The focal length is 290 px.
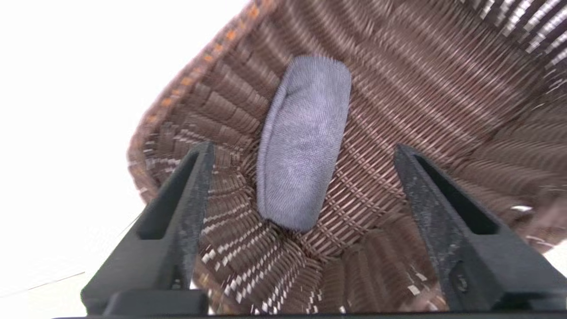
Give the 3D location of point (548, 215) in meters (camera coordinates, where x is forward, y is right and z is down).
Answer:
(0.126, 0.118, 0.024)

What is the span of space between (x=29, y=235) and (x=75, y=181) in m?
0.070

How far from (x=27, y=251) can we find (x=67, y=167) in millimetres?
96

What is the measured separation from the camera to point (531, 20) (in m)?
0.189

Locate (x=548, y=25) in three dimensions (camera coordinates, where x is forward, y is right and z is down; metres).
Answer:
(0.184, 0.172, -0.088)

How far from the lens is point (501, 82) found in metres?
0.213

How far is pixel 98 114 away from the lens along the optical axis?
1.139 ft

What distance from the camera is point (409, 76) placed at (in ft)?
0.769

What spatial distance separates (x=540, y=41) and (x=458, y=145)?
0.085 m

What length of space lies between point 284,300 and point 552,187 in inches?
6.51

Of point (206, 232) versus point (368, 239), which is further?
point (368, 239)

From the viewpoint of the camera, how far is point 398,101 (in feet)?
0.772

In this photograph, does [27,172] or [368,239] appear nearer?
[368,239]

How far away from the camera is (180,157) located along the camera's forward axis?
0.722 feet

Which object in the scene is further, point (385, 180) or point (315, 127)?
point (385, 180)

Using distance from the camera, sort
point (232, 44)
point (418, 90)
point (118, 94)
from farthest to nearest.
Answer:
point (118, 94) > point (418, 90) > point (232, 44)

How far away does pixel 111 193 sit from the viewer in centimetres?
32.2

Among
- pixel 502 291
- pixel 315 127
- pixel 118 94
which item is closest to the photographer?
pixel 502 291

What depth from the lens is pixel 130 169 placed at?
19.7 centimetres

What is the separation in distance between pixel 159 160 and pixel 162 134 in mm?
19

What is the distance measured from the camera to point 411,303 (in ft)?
0.466

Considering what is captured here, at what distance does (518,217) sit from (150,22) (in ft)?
1.334

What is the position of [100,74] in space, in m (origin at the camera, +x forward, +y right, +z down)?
(0.356, -0.230, -0.110)
